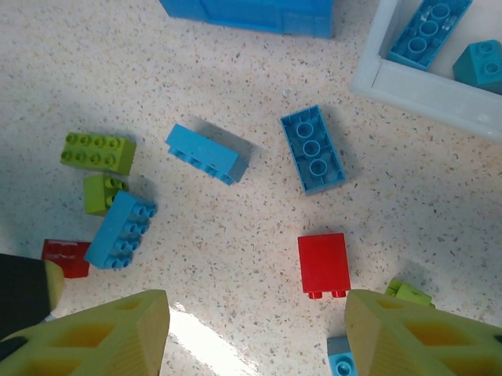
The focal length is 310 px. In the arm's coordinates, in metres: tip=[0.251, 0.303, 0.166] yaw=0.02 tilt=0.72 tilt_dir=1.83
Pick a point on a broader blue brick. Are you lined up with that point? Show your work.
Broader blue brick: pixel (118, 239)
Where the gripper would land if lowered straight down: (296, 280)
Gap right in the image ≈ -0.139 m
Gap up in the image ≈ 0.032 m
Image right, in the arm's axes = (cos(yaw), sin(yaw)) = (cos(0.02), sin(0.02)) = (1.000, 0.020)
Image up, in the arm's axes = (-sin(yaw), cos(yaw)) = (-0.020, 1.000)
Move = gap right × image right + gap up × image up = -0.139 × (1.000, 0.020) + 0.032 × (-0.020, 1.000) = (-0.140, 0.029) m
New position = tip + move = (0.251, 0.303) + (-0.140, 0.029) = (0.111, 0.332) m
Length of the move = √((-0.140)² + 0.029²) = 0.143 m
Lined up (within 0.02 m)? 0.143 ≥ 0.02, so no
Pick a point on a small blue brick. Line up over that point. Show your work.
Small blue brick: pixel (342, 364)
Where the gripper would land if lowered straight down: (296, 280)
Gap right in the image ≈ 0.029 m
Gap up in the image ≈ -0.050 m
Image right, in the arm's axes = (cos(yaw), sin(yaw)) = (cos(0.02), sin(0.02)) = (1.000, 0.020)
Image up, in the arm's axes = (-sin(yaw), cos(yaw)) = (-0.020, 1.000)
Move = gap right × image right + gap up × image up = 0.029 × (1.000, 0.020) + (-0.050) × (-0.020, 1.000) = (0.030, -0.049) m
New position = tip + move = (0.251, 0.303) + (0.030, -0.049) = (0.281, 0.254) m
Length of the move = √(0.030² + (-0.049)²) = 0.057 m
Already lined up (within 0.02 m)? 0.057 ≥ 0.02, so no
